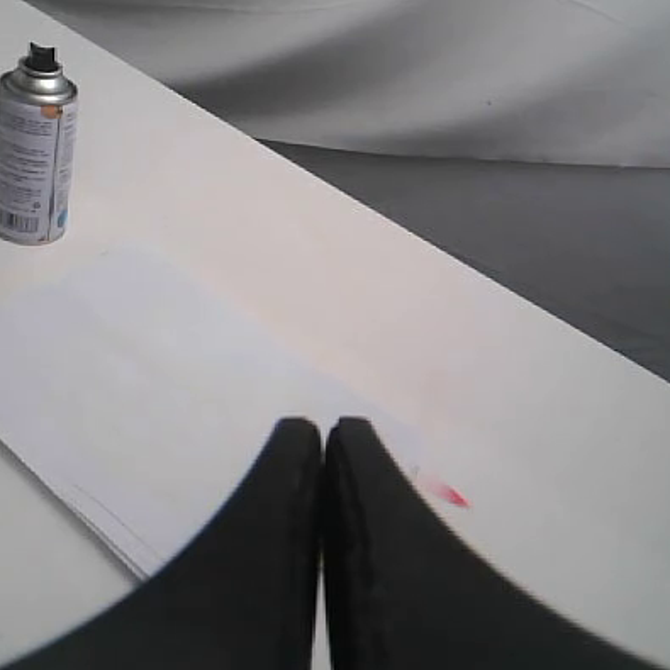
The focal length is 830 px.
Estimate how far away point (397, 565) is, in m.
0.08
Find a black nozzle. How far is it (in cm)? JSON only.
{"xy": [43, 58], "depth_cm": 63.9}
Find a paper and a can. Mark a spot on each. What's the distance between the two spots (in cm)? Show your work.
Paper: at (126, 382), depth: about 59.7 cm
Can: at (34, 97), depth: about 63.0 cm
Difference in the image plane: about 22.3 cm
Depth difference = 63.0 - 59.7 = 3.3 cm
Total distance = sqrt(difference in the image plane^2 + depth difference^2) = sqrt(22.3^2 + 3.3^2) = 22.5 cm
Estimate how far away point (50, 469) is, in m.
0.52
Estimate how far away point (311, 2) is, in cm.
113.2
